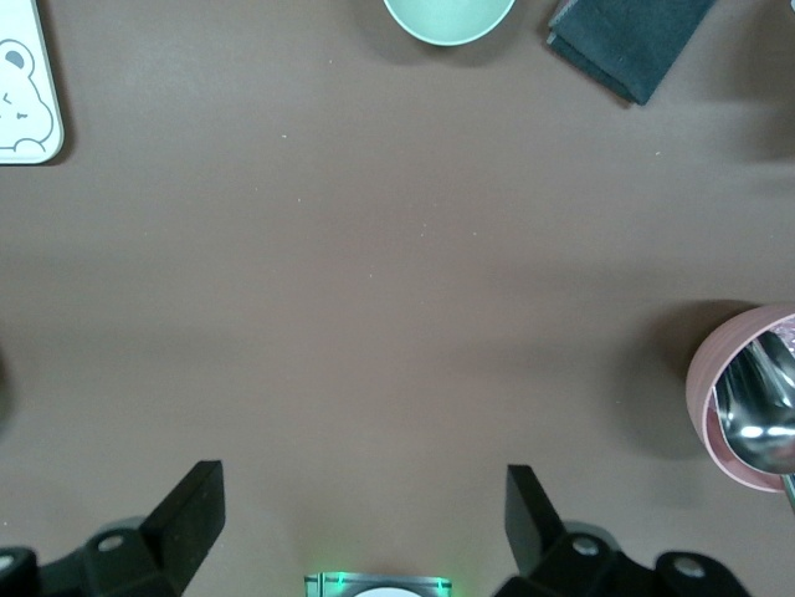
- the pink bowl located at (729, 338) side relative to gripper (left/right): right
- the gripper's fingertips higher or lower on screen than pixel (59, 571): higher
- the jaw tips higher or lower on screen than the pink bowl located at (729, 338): lower
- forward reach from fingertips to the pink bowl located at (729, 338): 11.3 inches
